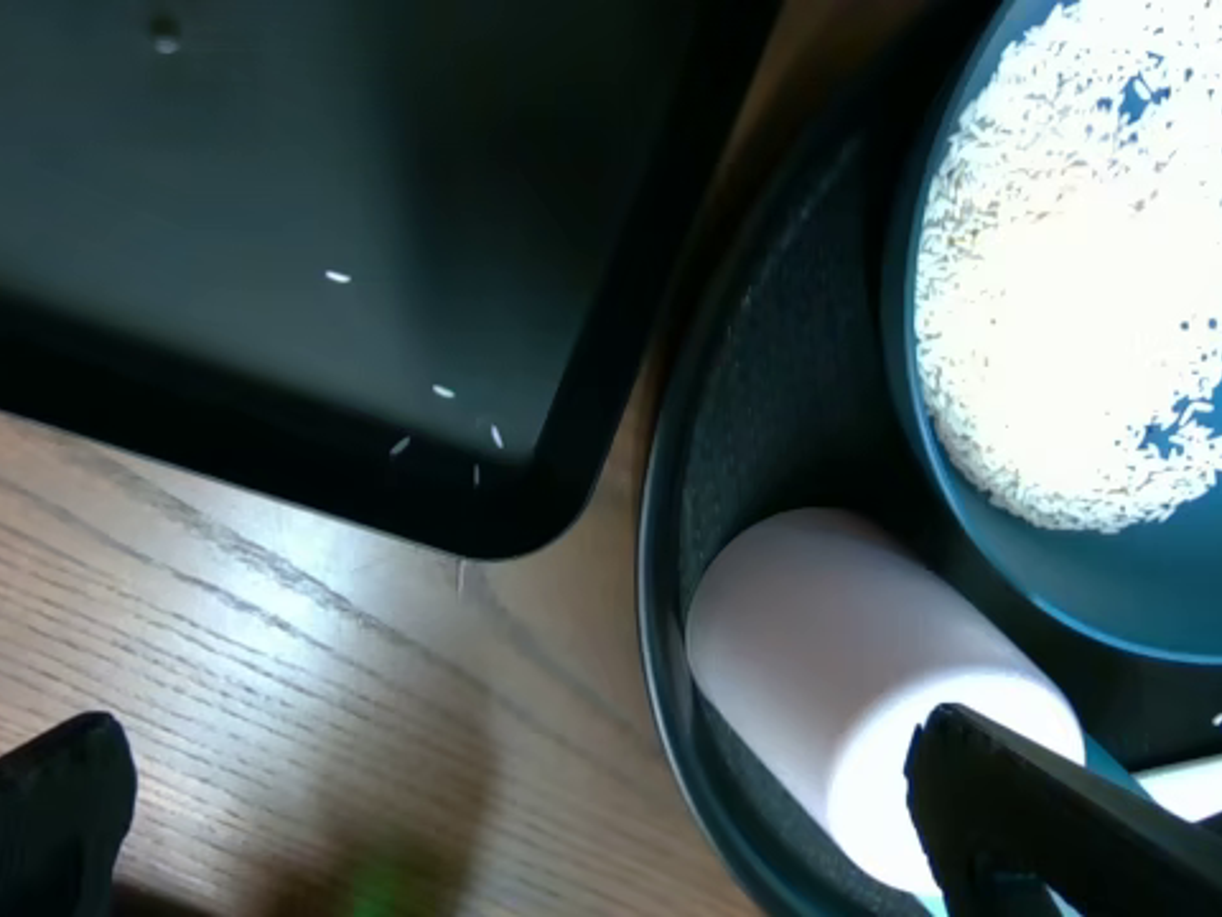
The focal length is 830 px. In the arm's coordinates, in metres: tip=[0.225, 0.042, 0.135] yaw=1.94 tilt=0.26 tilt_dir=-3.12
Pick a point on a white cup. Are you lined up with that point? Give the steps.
White cup: pixel (836, 640)
Where the gripper would land: (475, 472)
Error right in the picture ≈ 0.081 m
Error up in the picture ≈ -0.026 m
Picture right, in the arm's axes = (cos(yaw), sin(yaw)) = (cos(1.94), sin(1.94)) = (-0.361, 0.933)
Picture up, in the arm's axes = (-sin(yaw), cos(yaw)) = (-0.933, -0.361)
Move = error right × picture right + error up × picture up = 0.081 × (-0.361, 0.933) + (-0.026) × (-0.933, -0.361) = (-0.005, 0.085) m
Target = tip + move = (0.225, 0.042) + (-0.005, 0.085) = (0.220, 0.127) m
Distance to move = √((-0.005)² + 0.085²) = 0.085 m
Lined up (within 0.02 m)? 0.085 ≥ 0.02, so no
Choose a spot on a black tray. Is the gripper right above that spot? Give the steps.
Black tray: pixel (780, 436)
Where the gripper would land: (475, 472)
Error right in the picture ≈ 0.089 m
Error up in the picture ≈ 0.011 m
Picture right, in the arm's axes = (cos(yaw), sin(yaw)) = (cos(1.94), sin(1.94)) = (-0.361, 0.933)
Picture up, in the arm's axes = (-sin(yaw), cos(yaw)) = (-0.933, -0.361)
Move = error right × picture right + error up × picture up = 0.089 × (-0.361, 0.933) + 0.011 × (-0.933, -0.361) = (-0.042, 0.079) m
Target = tip + move = (0.225, 0.042) + (-0.042, 0.079) = (0.183, 0.121) m
Distance to move = √((-0.042)² + 0.079²) = 0.089 m
Lined up (within 0.02 m)? 0.089 ≥ 0.02, so no
